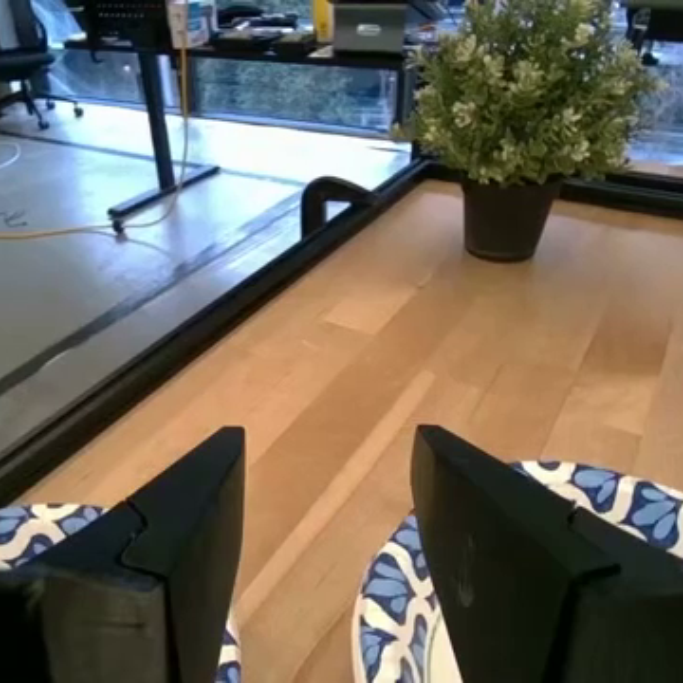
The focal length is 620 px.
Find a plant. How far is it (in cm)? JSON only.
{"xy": [539, 84], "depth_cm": 44.9}
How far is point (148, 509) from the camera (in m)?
0.07
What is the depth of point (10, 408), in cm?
177.4
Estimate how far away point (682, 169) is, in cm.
69.7
